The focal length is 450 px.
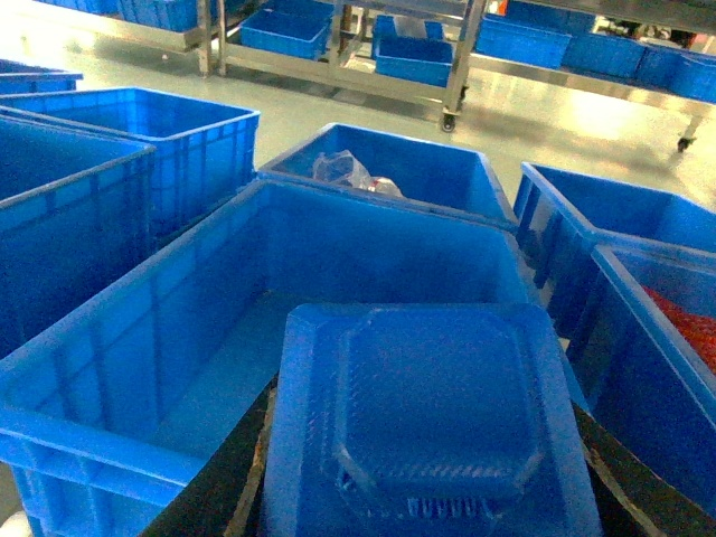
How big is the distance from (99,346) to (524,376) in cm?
29.1

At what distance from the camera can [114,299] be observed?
29.6cm

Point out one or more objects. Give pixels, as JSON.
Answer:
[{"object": "large empty blue bin", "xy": [337, 247]}, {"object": "clear plastic bag", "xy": [341, 169]}]

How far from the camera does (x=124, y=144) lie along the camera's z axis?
0.622m

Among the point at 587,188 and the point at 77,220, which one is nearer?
the point at 77,220

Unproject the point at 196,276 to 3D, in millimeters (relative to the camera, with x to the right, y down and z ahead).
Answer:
(-156, -2, 407)

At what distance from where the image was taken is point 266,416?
0.071m

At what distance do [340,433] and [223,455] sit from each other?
1.9 cm

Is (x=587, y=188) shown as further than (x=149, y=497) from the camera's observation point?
Yes

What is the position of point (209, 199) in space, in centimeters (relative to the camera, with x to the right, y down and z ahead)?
(-30.3, -15.1, 86.0)

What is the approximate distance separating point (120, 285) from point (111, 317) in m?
0.026

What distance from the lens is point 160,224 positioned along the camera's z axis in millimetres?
706

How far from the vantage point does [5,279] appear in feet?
1.338

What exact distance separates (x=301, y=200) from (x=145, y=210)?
9.19 inches

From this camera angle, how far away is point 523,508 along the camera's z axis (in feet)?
0.197

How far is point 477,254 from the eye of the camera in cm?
56.6

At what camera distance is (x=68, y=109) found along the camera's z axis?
852mm
